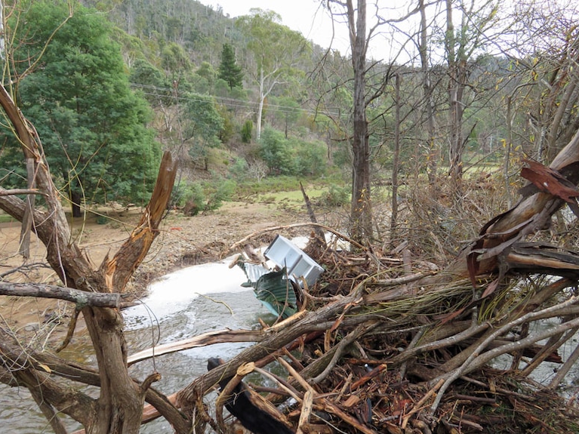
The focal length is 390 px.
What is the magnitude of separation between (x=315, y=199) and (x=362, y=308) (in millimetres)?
13310

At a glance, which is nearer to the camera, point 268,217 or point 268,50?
point 268,217

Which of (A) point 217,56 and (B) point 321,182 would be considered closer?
(B) point 321,182

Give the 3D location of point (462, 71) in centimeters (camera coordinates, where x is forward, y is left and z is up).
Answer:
(753, -339, 286)

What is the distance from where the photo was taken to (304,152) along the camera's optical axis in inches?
1119

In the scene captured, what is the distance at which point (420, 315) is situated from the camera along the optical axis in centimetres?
332

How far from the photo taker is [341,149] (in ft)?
68.7

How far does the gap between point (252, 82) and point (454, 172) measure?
33373mm

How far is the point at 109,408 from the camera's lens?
2488 millimetres

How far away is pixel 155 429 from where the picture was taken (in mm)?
4178

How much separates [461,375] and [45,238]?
2910 millimetres

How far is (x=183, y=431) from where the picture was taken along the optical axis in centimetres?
285

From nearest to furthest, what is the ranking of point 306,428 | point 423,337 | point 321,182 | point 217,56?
point 306,428, point 423,337, point 321,182, point 217,56

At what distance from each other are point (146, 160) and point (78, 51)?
340cm

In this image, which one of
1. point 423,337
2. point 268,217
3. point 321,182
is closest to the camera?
point 423,337

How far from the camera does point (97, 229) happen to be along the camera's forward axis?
11.4 meters

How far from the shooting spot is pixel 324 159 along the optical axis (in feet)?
94.5

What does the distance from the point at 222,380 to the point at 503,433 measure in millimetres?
2143

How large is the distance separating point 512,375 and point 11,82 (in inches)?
151

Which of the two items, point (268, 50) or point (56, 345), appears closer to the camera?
point (56, 345)

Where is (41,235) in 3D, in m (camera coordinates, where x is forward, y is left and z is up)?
(2.21, 1.39, -0.11)

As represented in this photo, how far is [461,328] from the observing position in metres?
3.17

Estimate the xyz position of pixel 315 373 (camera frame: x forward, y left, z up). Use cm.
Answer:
(318, -22, -129)
